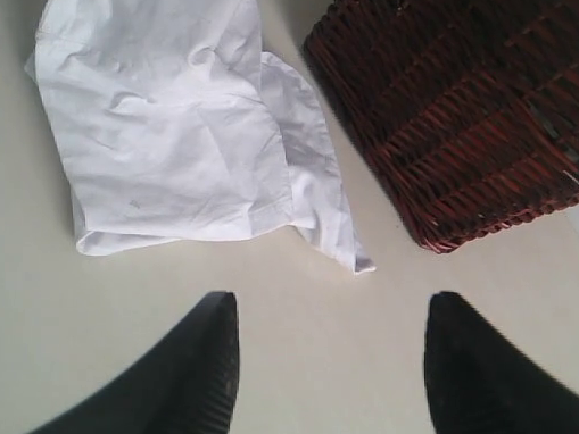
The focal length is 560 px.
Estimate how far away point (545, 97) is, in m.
0.404
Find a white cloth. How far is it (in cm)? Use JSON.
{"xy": [191, 135], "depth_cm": 52.1}
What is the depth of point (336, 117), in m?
0.612
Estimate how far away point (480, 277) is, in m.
0.610
